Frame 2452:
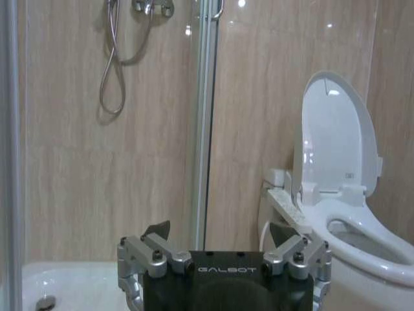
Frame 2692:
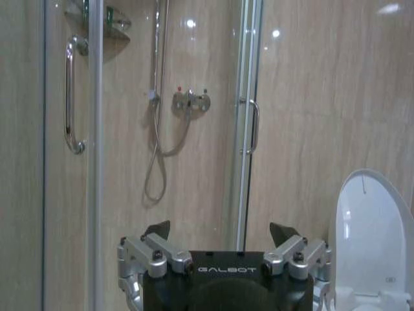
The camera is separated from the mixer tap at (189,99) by 1107mm.
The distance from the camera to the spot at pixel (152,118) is 1166mm.
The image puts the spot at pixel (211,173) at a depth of 1197mm.
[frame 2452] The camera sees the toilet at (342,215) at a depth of 942mm.
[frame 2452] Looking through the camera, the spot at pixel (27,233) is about 987mm away.
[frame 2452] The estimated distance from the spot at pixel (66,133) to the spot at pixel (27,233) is 392mm.
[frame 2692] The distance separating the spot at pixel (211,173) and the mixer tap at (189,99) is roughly 327mm.
